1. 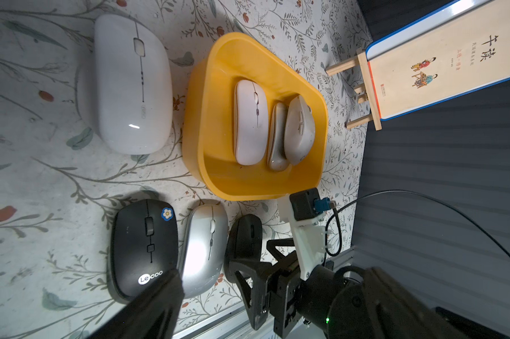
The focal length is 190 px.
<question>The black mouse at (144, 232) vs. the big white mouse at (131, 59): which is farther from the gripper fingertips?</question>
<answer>the big white mouse</answer>
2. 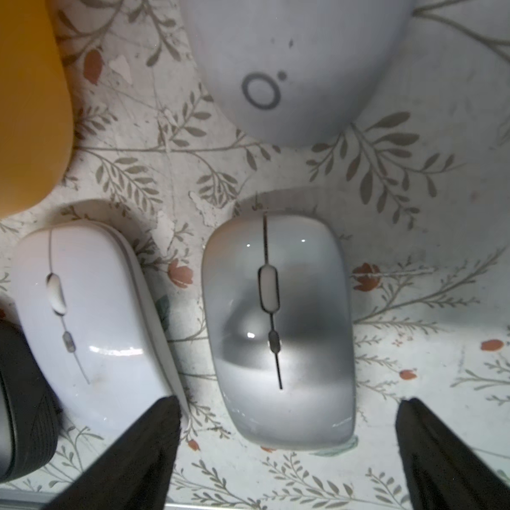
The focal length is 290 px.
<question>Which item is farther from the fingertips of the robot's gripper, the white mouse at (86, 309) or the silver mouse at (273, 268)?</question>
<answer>the white mouse</answer>
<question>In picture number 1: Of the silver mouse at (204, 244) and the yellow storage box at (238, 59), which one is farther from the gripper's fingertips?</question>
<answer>the yellow storage box</answer>
